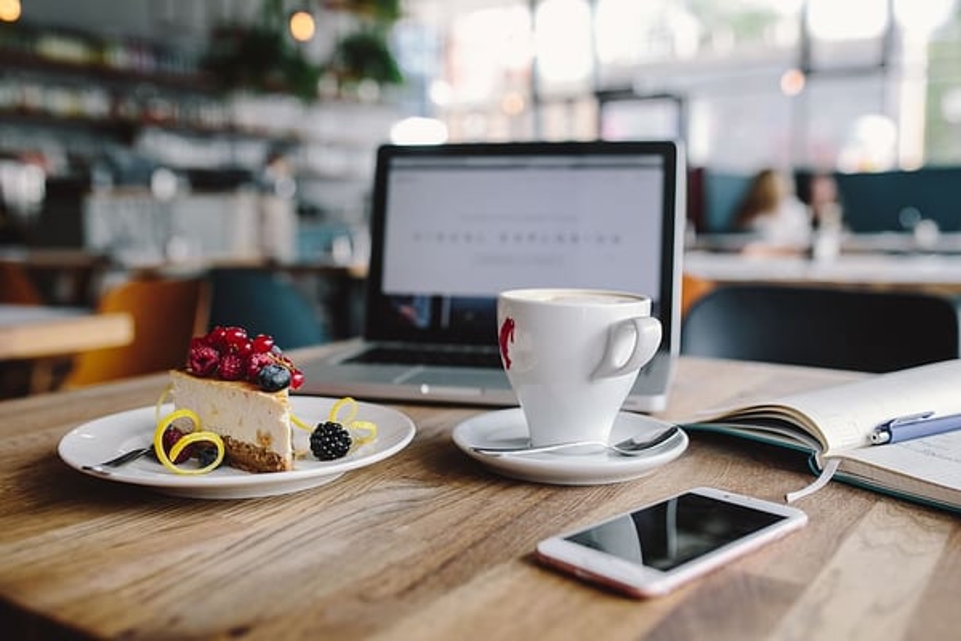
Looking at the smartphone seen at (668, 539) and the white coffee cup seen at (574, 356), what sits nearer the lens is the smartphone.
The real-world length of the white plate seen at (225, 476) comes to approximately 21 cm.
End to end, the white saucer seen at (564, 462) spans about 13 cm.
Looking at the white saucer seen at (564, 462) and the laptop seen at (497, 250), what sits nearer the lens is the white saucer.
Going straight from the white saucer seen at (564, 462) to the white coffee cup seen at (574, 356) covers 6 cm.
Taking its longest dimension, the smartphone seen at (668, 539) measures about 13 cm.
